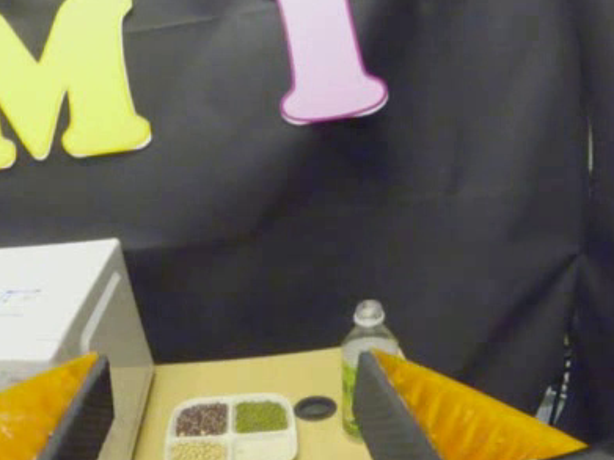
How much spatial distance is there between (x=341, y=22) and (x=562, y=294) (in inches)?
28.41

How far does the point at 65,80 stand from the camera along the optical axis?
71.7 centimetres

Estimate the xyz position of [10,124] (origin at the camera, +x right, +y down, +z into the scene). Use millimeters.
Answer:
(-494, -191, 726)

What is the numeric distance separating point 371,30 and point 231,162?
32.5 cm

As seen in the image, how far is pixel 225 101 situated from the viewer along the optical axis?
0.75 meters

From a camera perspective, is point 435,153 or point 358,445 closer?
point 358,445

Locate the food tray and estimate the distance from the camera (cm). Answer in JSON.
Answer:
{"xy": [233, 435], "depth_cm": 56.3}

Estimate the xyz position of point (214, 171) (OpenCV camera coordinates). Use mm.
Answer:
(-144, -102, 779)

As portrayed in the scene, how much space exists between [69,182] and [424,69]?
2.039ft

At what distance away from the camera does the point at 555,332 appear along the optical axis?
3.157ft

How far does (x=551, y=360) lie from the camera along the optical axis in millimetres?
998

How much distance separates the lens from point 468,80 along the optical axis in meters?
0.78

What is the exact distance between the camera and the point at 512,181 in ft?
2.73

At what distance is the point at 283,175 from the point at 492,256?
41.6 cm

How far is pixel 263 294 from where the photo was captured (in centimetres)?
85.7

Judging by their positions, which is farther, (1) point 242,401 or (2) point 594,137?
(2) point 594,137

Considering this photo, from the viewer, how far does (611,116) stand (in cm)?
72.4

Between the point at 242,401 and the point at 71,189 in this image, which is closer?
the point at 242,401
